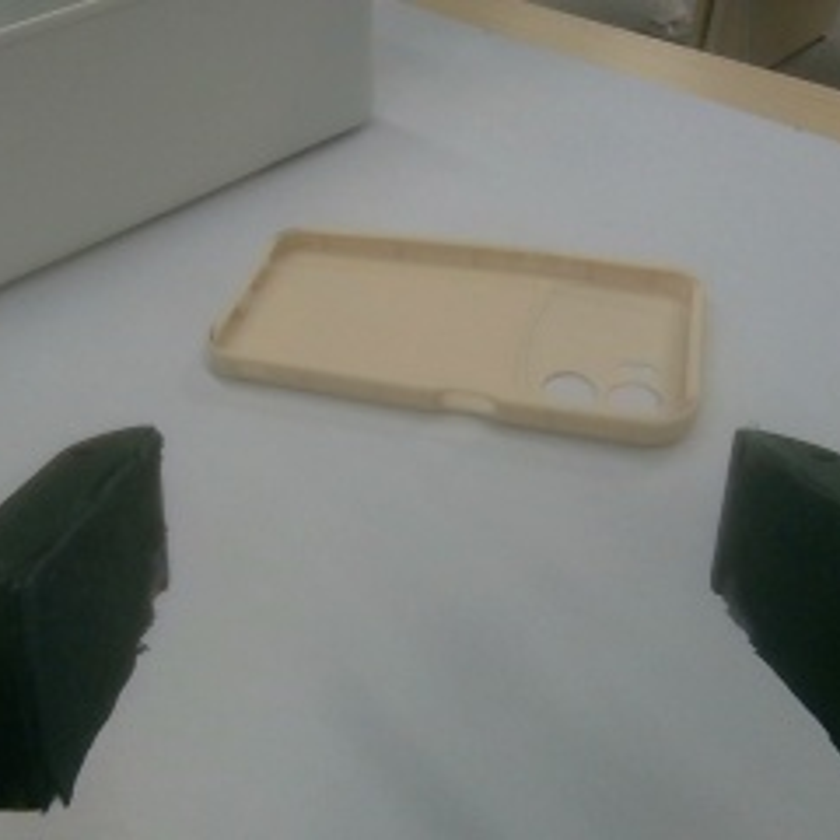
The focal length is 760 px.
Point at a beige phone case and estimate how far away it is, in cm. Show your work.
Location: (470, 327)
Edge pixels: (235, 297), (703, 364)
Size in pixels = √((703 − 235)² + (364 − 297)²) = 473 px
Real size ≈ 17.1 cm
Distance = focal length × real size / size in pixels = 760 × 17.1 / 473 = 27.5 cm
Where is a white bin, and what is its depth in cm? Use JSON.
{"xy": [15, 120], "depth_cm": 28.1}
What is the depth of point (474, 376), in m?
0.262
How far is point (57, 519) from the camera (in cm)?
7.3
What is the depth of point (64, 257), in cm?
32.9
